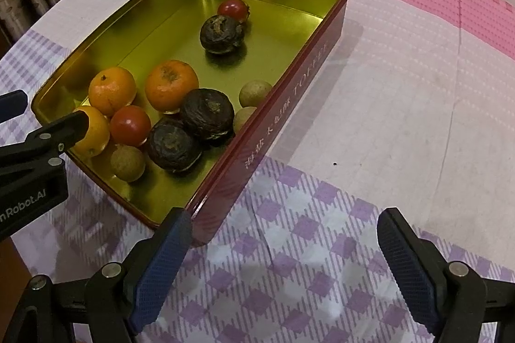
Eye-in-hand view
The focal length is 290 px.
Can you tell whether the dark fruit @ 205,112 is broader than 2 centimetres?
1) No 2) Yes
2)
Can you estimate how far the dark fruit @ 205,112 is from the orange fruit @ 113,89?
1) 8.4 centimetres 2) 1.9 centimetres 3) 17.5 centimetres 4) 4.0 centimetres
1)
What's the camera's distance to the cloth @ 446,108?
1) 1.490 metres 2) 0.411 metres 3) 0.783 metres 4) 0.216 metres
4)
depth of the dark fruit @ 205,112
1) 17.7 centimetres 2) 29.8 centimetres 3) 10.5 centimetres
1)
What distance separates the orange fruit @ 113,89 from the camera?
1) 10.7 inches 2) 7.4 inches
2)
